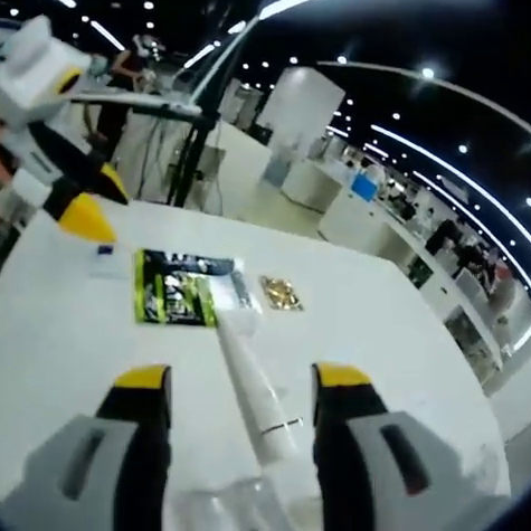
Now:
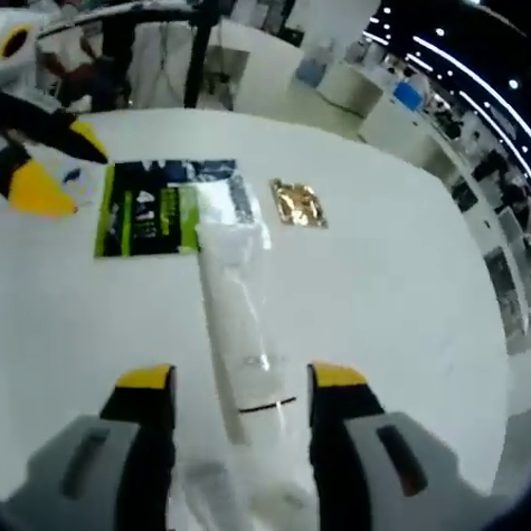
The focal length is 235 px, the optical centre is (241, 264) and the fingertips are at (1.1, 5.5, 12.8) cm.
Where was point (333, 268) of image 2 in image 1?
[312, 339]
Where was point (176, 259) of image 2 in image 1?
[200, 330]
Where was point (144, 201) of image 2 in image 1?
[172, 285]
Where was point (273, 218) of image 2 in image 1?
[264, 305]
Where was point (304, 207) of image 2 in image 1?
[286, 296]
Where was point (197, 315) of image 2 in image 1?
[220, 372]
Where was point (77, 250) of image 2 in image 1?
[116, 313]
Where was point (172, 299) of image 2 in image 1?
[202, 357]
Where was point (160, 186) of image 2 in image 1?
[182, 274]
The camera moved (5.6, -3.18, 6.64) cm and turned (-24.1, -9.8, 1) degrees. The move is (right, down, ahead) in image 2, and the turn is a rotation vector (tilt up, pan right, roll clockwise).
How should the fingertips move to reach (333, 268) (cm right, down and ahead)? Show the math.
Same point in image 1: (312, 339)
Lens distortion: too large to triangulate
Depth ≈ 24.4 cm
Right of the camera ≈ 10.1 cm
Down from the camera ≈ 0.5 cm
From the fingertips = (right, down, depth) - fingertips = (10.1, 0.5, 24.4) - (1.1, 5.5, 12.8) = (9.0, -5.0, 11.6) cm
Would the fingertips close on that exact spot? no
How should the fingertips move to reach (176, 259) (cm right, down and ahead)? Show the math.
Same point in image 1: (200, 330)
Lens distortion: small
Corrected for the turn = (200, 330) rotated by (24.1, 9.8, -1) degrees = (242, 229)
Parallax in x = 242 - 176 = 66 px
Pixels from centre = 242 - 241 = 1 px
Depth = (focal length × move right - pixels from centre × move ahead) / parallax = (235 × 5.6 - 1 × 6.64) / 66 = (1316 - 6.64) / 66 = 1309.36 / 66 = 19.8 cm
Right of the camera ≈ -5.7 cm
Down from the camera ≈ -0.4 cm
From the fingertips = (right, down, depth) - fingertips = (-5.7, -0.4, 19.8) - (1.1, 5.5, 12.8) = (-6.8, -5.9, 7.0) cm
Would the fingertips close on that exact spot? no
